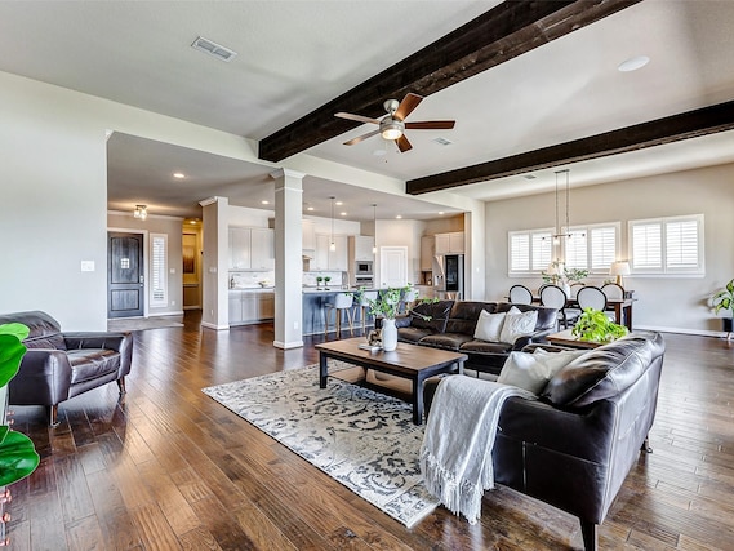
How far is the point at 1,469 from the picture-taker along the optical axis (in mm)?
636

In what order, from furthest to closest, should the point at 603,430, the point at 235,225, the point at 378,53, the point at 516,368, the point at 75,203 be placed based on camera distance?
the point at 235,225 → the point at 75,203 → the point at 378,53 → the point at 516,368 → the point at 603,430

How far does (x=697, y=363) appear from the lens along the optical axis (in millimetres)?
4978

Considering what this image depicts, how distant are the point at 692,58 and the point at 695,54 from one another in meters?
0.06

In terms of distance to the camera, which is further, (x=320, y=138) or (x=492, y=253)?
(x=492, y=253)

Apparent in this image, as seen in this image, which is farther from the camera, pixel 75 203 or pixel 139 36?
pixel 75 203

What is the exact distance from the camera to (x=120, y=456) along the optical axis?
2.56m

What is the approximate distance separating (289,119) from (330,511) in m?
4.24

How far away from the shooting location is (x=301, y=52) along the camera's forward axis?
326 centimetres

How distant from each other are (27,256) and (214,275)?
14.6 feet

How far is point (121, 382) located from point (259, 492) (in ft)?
7.88

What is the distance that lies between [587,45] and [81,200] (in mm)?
5064

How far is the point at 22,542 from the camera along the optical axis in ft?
5.71

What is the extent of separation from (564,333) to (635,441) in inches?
73.3

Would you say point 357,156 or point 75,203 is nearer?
point 75,203

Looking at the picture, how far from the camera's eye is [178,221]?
418 inches

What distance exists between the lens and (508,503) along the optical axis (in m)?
2.05

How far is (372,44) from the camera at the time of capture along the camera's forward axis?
3157 millimetres

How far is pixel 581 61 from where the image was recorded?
3403 millimetres

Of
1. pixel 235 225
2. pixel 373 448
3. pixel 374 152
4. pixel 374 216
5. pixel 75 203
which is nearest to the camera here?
pixel 373 448

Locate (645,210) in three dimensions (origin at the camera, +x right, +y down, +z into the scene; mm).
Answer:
(5569, -1287, 7676)

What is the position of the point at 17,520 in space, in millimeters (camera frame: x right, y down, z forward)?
(-1724, 1210, 1891)

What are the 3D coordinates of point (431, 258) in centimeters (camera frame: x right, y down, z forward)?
(189, -49, 1123)
